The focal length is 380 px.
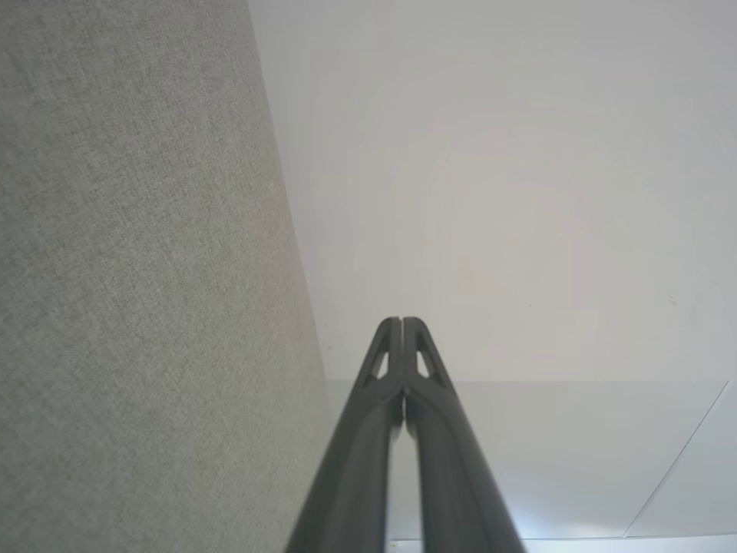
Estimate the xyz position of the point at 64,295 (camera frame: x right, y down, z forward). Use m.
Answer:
(-0.115, 0.007, 0.153)

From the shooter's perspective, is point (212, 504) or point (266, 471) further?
point (266, 471)

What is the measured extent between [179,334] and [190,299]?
0.070 ft

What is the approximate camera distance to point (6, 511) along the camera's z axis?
0.134 m

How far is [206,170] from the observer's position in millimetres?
244

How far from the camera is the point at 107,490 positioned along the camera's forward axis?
17.3cm

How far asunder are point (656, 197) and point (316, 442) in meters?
0.547

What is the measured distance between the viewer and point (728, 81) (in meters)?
0.369

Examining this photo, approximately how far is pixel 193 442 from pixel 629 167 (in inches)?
21.63

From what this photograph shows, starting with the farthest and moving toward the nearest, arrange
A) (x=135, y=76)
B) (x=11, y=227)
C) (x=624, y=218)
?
1. (x=624, y=218)
2. (x=135, y=76)
3. (x=11, y=227)

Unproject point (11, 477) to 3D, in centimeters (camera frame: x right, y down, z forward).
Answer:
(-12.3, 6.9, 13.6)

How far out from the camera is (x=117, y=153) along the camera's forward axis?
6.89 inches

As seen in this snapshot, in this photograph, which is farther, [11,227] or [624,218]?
[624,218]

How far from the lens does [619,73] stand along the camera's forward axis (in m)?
0.402

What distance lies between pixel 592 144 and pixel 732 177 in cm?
18.9

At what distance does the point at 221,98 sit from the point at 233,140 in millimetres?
29

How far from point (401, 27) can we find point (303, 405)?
438 millimetres

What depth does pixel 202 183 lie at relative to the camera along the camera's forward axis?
0.239 metres

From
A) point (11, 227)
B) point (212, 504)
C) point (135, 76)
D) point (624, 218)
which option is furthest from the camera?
point (624, 218)

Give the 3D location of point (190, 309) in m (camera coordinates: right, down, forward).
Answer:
(-0.100, 0.019, 0.225)

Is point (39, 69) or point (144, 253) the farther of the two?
point (144, 253)

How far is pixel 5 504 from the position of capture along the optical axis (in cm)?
13.4

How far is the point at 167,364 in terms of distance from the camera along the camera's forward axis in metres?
0.209
